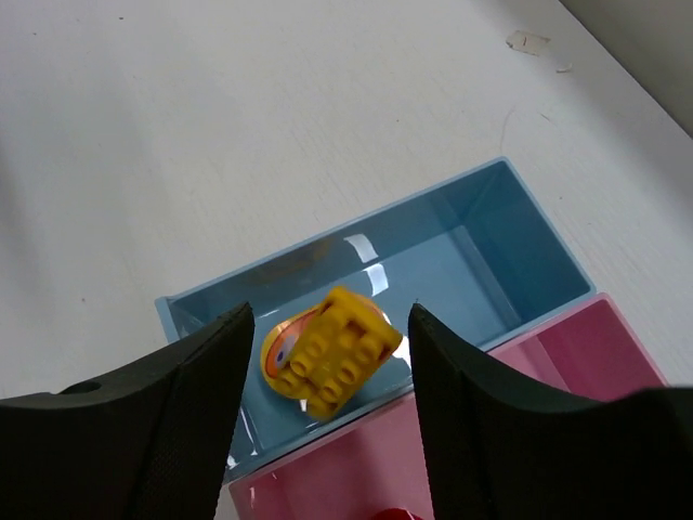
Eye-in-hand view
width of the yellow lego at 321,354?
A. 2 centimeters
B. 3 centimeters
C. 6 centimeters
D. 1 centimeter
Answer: C. 6 centimeters
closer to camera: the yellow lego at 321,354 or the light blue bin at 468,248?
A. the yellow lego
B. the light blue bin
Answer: A. the yellow lego
